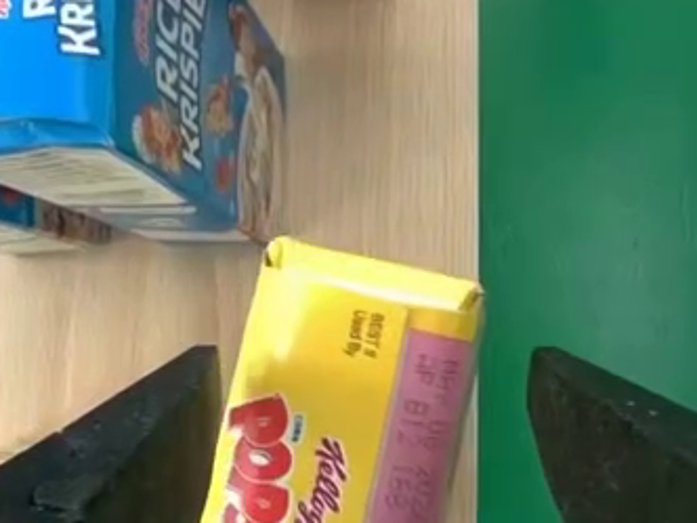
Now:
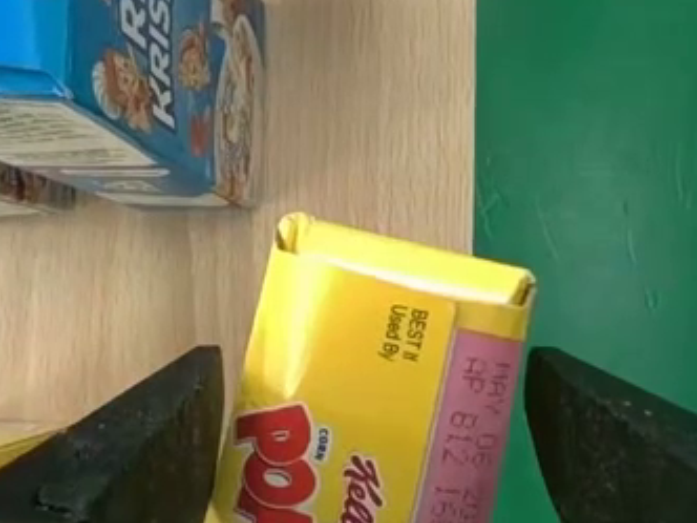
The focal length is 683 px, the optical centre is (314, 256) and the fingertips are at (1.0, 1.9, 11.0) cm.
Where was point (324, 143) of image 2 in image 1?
[339, 182]
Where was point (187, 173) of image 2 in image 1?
[213, 210]
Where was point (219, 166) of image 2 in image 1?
[242, 204]
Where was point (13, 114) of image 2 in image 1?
[63, 160]
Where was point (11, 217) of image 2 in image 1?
[51, 252]
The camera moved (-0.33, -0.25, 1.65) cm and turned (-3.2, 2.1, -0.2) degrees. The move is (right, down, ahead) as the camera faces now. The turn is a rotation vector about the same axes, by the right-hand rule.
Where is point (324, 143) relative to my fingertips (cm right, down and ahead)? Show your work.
Match in image 1: (339, 182)
Lens distortion: small
With the camera's turn undone = (339, 182) rotated by (3.2, -2.1, 0.2) degrees = (314, 143)
Disparity in x = 314 − 324 = -10 px
Pixels from centre = 314 − 314 = 0 px
Depth = (focal length × move right − pixels from centre × move ahead) ÷ disparity = (683 × (-0.33) − 0 × 1.65) ÷ (-10) = (-225.39 − 0) ÷ (-10) = -225.39 ÷ (-10) = 22.5 cm
Right of the camera = (x − centre x) × depth ÷ focal length = (324 − 314) × 22.5 ÷ 683 = 0.3 cm
Down from the camera = (y − centre y) × depth ÷ focal length = (143 − 256) × 22.5 ÷ 683 = -3.7 cm
Offset = (right, down, depth) − fingertips = (0.3, -3.7, 22.5) − (1.0, 1.9, 11.0) = (-0.7, -5.6, 11.5) cm
Would closing now pinch that exact spot? no
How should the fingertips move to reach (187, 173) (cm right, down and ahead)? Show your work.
Match in image 1: (213, 210)
Lens distortion: small
With the camera's turn undone = (213, 210) rotated by (3.2, -2.1, 0.2) degrees = (187, 171)
Disparity in y = 171 − 173 = -2 px, too small to triangulate
Depth ≈ 16.6 cm
Right of the camera = (x − centre x) × depth ÷ focal length = (187 − 314) × 16.6 ÷ 683 = -3.1 cm
Down from the camera = (y − centre y) × depth ÷ focal length = (173 − 256) × 16.6 ÷ 683 = -2.0 cm
Offset = (right, down, depth) − fingertips = (-3.1, -2.0, 16.6) − (1.0, 1.9, 11.0) = (-4.1, -3.9, 5.6) cm
Would closing now pinch that exact spot? no
